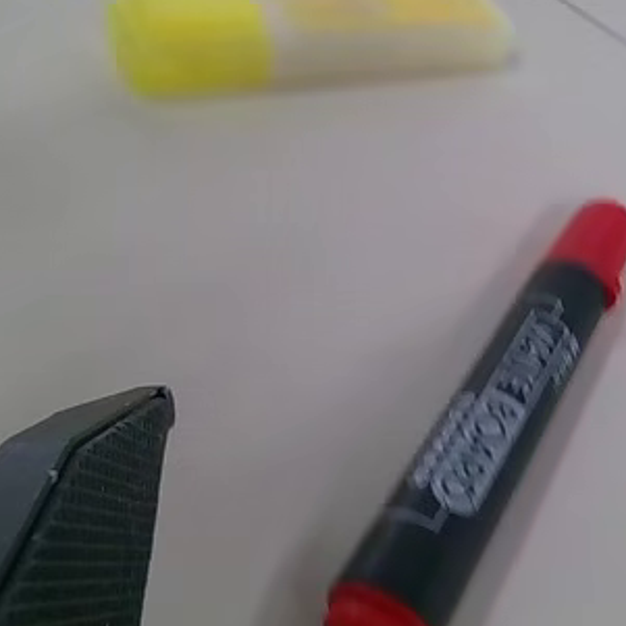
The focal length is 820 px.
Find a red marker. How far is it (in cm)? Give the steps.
Location: (481, 435)
Endpoints: (441, 410), (531, 457)
Apparent size = sqrt((531 - 441)**2 + (457 - 410)**2) = 102 px
Real size ~ 1.8 cm
Distance = focal length * real size / apparent size = 820 * 1.8 / 102 = 14.5 cm
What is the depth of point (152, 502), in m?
0.094
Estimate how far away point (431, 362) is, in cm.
16.6
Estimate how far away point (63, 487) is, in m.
0.070
